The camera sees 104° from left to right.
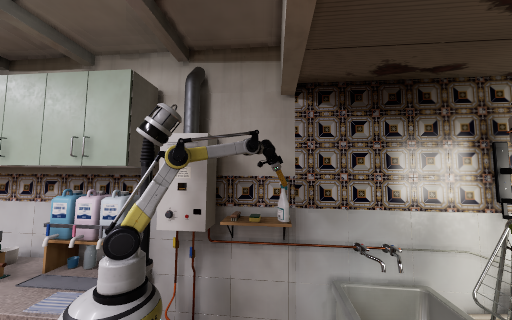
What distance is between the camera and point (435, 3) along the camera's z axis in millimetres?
745

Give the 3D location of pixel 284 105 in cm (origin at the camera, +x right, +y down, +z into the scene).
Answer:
(20.8, -39.8, 147.4)

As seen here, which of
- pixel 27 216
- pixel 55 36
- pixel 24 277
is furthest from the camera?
pixel 27 216

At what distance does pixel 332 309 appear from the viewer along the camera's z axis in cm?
133.4

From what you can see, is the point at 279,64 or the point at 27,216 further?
the point at 27,216

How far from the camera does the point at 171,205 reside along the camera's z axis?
1.283 metres

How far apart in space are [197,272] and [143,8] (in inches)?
65.45

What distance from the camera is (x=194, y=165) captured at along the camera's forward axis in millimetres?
1287

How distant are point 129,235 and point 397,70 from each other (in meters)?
1.683

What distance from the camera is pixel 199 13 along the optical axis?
1.215 metres

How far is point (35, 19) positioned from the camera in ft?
4.075

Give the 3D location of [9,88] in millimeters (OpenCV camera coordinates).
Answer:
(-1664, -483, 1362)

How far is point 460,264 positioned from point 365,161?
0.857m

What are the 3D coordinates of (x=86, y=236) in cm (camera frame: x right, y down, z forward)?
(-108.7, 49.1, 129.4)

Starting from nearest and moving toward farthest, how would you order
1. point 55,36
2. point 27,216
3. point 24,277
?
1. point 24,277
2. point 55,36
3. point 27,216

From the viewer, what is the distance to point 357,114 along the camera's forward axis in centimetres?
141.7

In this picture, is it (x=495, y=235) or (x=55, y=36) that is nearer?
(x=495, y=235)

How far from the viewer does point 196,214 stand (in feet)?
4.138

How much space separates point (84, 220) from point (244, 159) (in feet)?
3.644

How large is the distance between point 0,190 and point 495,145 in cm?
366.5

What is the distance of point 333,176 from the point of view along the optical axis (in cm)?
140.1

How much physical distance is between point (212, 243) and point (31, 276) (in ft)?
3.708
